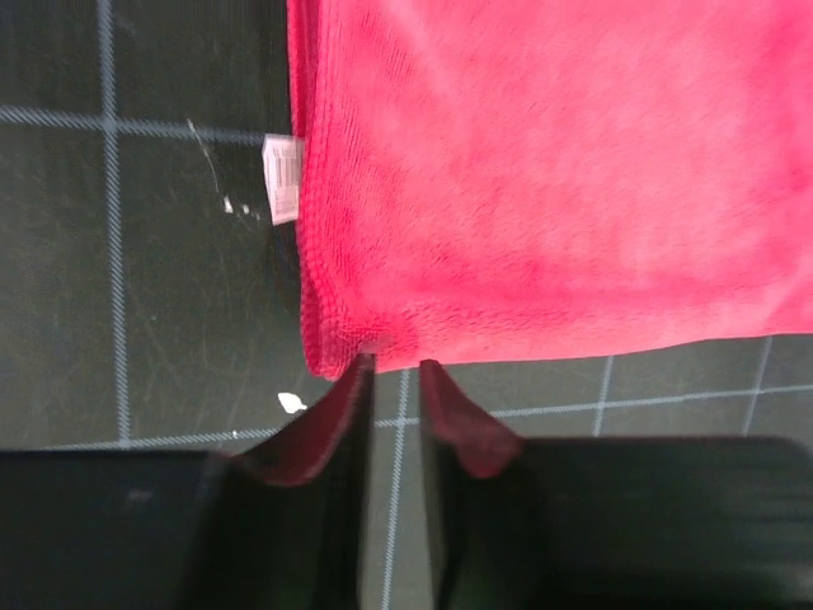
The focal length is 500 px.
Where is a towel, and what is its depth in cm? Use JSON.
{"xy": [543, 178], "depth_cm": 18.7}
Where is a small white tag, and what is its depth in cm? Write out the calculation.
Location: (281, 149)
Opposite edges: (283, 136), (283, 223)
Span in the image = 223 − 136 = 87 px
Real span ≈ 2.9 cm
Depth = focal length × real span ÷ span in the image = 500 × 2.9 ÷ 87 = 16.7 cm
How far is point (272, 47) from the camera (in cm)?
16.1
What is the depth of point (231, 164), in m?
0.165
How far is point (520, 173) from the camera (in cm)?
18.4
